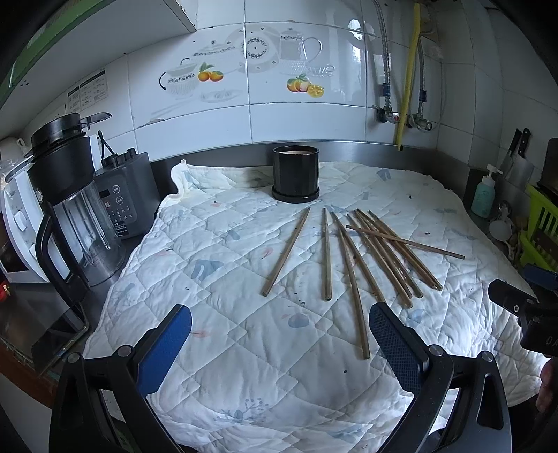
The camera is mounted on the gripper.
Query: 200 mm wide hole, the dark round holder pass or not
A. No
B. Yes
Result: B. Yes
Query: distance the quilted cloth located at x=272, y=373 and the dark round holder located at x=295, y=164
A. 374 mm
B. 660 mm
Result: A. 374 mm
